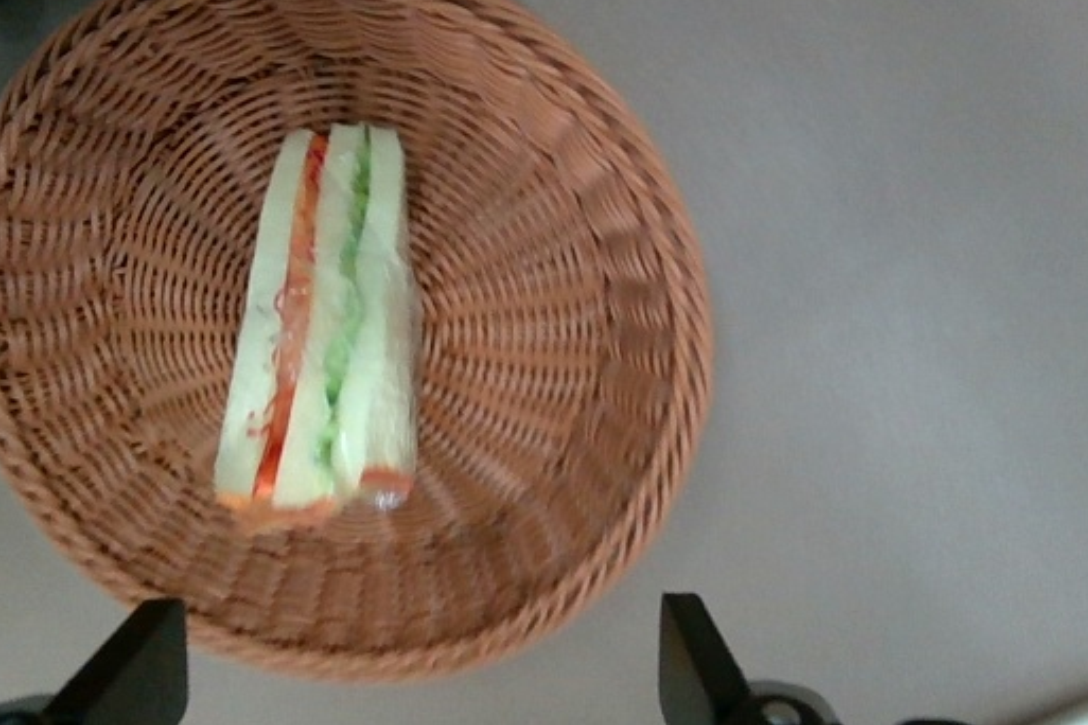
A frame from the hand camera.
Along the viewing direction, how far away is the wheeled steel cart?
I don't see the wheeled steel cart anywhere in the frame.
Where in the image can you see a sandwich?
(325,323)
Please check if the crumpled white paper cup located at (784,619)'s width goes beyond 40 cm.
This photo doesn't show any crumpled white paper cup.
